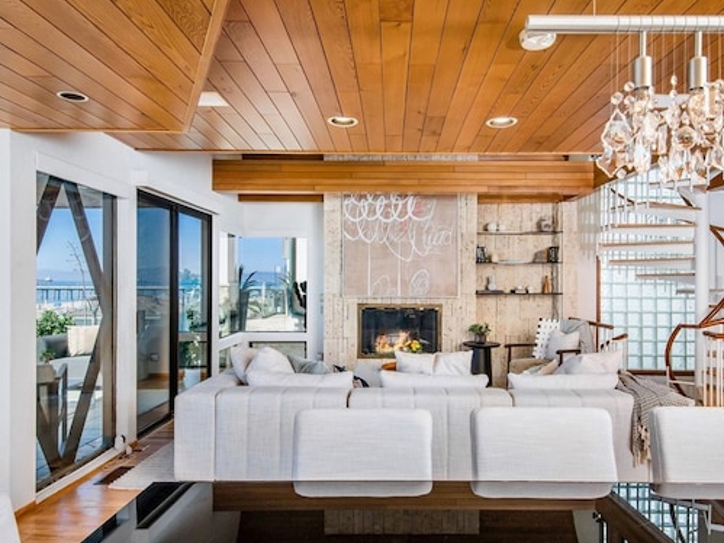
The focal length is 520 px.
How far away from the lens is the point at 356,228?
678 cm

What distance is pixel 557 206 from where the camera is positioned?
23.0ft

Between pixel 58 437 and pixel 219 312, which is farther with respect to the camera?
pixel 219 312

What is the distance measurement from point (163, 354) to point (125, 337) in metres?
0.83

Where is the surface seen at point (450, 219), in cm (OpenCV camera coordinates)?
(115, -67, 675)

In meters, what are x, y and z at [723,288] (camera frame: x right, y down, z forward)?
(4.32, 0.20, 6.14)

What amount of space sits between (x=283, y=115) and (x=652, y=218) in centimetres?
554

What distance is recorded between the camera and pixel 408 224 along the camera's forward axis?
6.79 meters

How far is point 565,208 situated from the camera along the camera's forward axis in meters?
6.92

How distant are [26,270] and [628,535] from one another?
338cm

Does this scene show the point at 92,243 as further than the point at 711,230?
No

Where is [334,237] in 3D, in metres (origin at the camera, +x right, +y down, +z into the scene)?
(-0.36, -0.44, 6.78)

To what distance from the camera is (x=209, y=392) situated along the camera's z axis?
328 cm

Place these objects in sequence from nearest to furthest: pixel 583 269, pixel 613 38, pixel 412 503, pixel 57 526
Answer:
1. pixel 412 503
2. pixel 613 38
3. pixel 57 526
4. pixel 583 269

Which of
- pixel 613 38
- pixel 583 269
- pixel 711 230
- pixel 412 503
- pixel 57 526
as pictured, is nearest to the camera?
pixel 412 503

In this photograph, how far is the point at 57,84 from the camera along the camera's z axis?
2.32 metres

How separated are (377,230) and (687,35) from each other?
15.7 feet

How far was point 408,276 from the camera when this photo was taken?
6747mm

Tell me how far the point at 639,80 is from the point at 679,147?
32.5 inches

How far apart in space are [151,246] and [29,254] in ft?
5.08

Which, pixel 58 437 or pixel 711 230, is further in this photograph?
pixel 711 230

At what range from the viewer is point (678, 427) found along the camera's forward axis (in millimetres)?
1803

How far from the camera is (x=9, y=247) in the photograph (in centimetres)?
304
